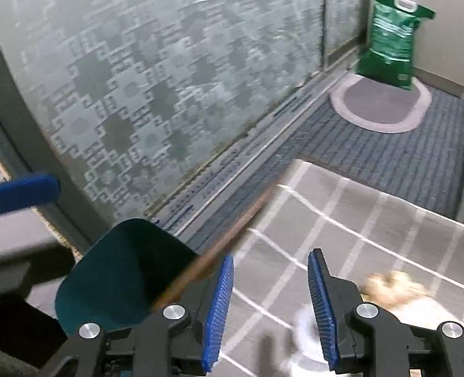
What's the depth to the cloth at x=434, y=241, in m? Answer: Roughly 0.163 meters from the viewpoint.
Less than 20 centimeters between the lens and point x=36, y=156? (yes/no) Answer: No.
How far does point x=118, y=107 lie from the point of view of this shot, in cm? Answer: Somewhere near 45.8 centimeters.
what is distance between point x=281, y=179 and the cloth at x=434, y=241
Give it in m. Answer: ~0.125 meters
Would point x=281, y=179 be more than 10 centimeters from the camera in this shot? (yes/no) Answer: Yes.
